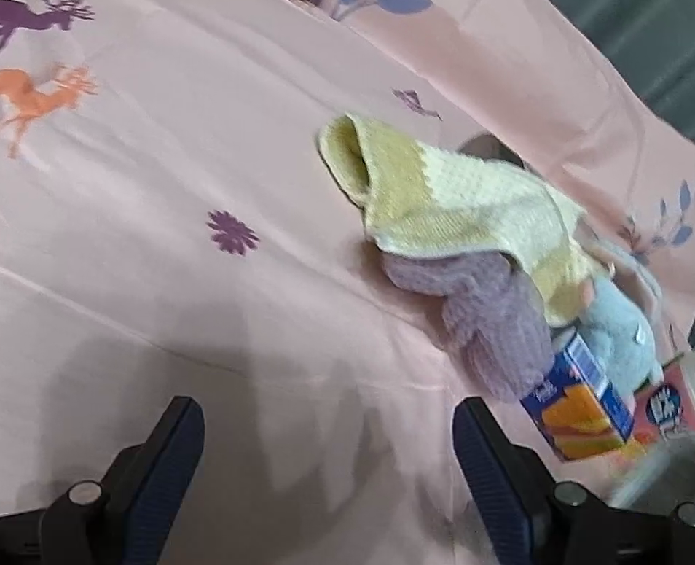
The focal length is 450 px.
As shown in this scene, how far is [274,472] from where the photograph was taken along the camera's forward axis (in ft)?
0.470

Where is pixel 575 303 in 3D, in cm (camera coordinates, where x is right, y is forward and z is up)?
(14.0, 24.8, -1.2)

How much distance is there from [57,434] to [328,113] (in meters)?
0.263

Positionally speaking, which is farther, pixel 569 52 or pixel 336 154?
pixel 569 52

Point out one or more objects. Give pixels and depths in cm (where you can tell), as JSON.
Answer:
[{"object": "pink jar", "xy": [689, 396], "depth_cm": 22.6}, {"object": "pale blue plush toy", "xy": [620, 334], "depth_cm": 23.3}, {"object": "purple fluffy cloth", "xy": [486, 323], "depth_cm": 18.5}, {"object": "pink bedsheet", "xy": [55, 265], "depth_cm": 13.3}, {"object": "yellow knitted cloth", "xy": [448, 198]}]

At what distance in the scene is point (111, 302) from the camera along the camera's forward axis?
0.462 feet

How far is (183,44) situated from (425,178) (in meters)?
0.179

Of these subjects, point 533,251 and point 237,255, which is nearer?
point 237,255

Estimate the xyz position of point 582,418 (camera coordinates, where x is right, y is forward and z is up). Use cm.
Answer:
(13.1, 21.6, -7.4)

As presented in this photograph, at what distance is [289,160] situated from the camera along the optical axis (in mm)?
244

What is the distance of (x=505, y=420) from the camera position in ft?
0.752

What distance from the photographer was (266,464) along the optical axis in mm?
144

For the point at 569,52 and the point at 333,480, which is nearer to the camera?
the point at 333,480

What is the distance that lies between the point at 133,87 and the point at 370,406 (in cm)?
19.9

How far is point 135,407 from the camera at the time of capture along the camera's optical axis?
0.128 metres

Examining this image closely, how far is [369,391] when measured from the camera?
7.39 inches

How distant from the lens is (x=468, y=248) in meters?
0.187

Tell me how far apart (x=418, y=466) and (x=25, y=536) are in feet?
0.509
